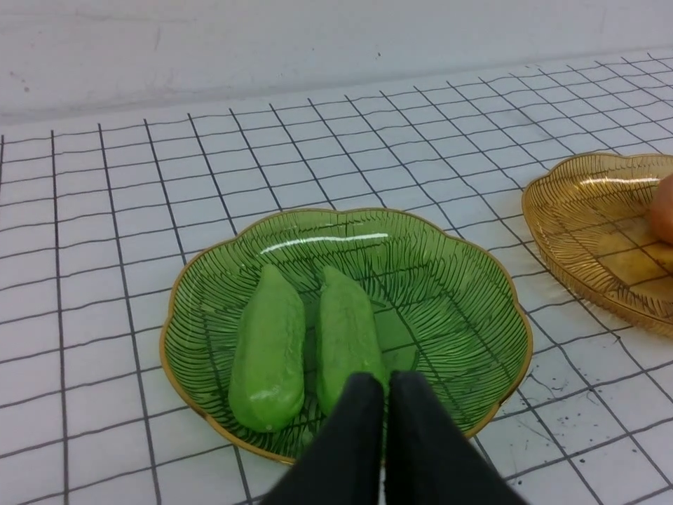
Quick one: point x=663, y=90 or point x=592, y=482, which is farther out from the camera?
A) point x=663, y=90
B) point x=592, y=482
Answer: A) point x=663, y=90
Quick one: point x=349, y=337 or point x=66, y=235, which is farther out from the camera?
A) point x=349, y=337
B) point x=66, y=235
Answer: B) point x=66, y=235
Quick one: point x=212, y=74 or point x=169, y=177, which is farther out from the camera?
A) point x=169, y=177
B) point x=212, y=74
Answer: B) point x=212, y=74
